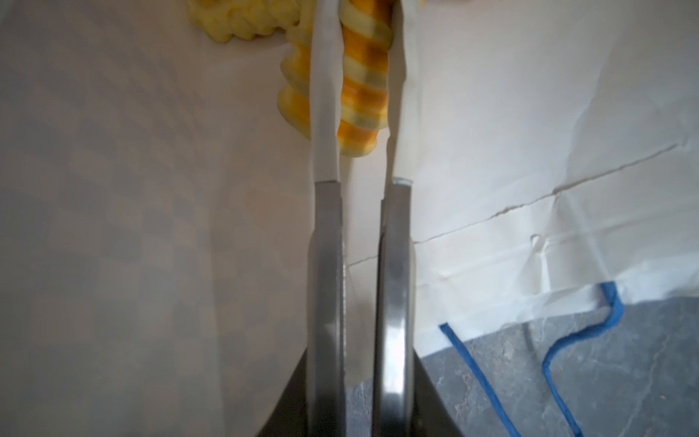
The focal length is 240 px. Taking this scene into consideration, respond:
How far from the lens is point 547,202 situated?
138mm

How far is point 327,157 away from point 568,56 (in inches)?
6.05

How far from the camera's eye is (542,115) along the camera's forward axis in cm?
13.8

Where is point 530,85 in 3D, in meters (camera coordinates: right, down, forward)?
(0.101, -0.069, 0.140)

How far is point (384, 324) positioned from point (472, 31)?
166 mm

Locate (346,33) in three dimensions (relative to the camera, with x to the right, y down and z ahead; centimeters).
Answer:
(-0.3, -6.4, 9.3)

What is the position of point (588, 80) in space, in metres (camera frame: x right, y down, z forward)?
(0.126, -0.068, 0.132)

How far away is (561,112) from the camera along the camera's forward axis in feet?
0.445

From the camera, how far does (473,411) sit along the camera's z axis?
0.176 meters

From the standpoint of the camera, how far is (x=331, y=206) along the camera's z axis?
0.228 ft

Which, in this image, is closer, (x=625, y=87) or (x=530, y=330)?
(x=625, y=87)

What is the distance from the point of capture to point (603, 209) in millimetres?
132

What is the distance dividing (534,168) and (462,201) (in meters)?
0.042

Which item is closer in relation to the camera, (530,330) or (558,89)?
(558,89)

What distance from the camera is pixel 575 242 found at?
0.138 metres

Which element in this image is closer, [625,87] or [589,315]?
[625,87]

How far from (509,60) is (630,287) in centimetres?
13.9

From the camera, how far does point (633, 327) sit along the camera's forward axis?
142 millimetres

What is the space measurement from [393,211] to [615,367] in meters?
0.187

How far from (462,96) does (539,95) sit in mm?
40

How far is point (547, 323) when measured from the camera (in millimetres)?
155
